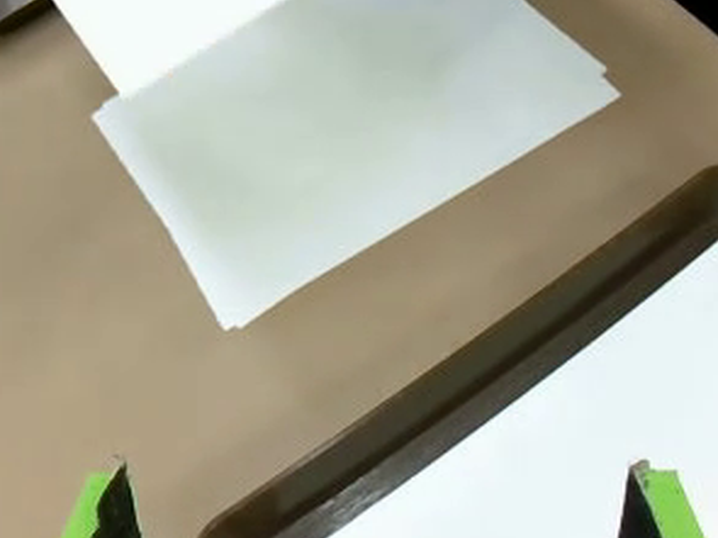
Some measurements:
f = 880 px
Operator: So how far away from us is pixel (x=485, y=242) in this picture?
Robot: 0.518 m
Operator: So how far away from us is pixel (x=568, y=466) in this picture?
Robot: 0.445 m
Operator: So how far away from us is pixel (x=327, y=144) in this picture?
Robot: 0.564 m
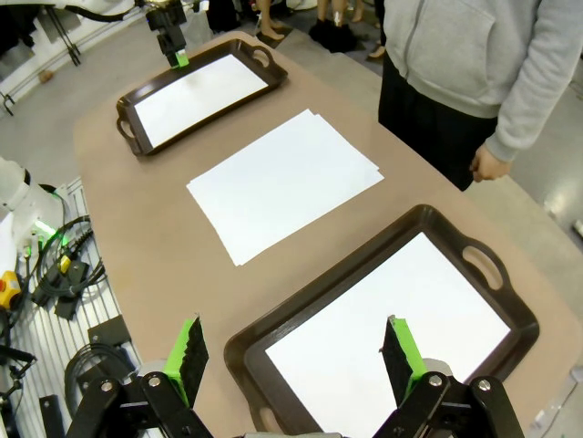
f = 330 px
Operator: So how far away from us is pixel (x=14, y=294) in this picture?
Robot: 0.644 m
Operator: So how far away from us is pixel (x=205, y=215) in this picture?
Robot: 0.565 m
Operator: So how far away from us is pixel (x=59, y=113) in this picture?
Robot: 2.324 m
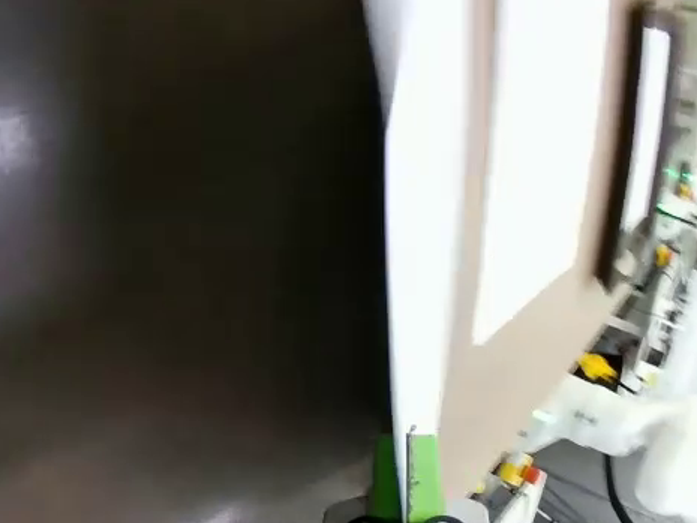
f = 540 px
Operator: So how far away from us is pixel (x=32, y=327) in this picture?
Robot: 0.141 m
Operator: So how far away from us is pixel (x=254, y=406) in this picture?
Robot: 0.228 m
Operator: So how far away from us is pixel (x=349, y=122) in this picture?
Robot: 0.224 m
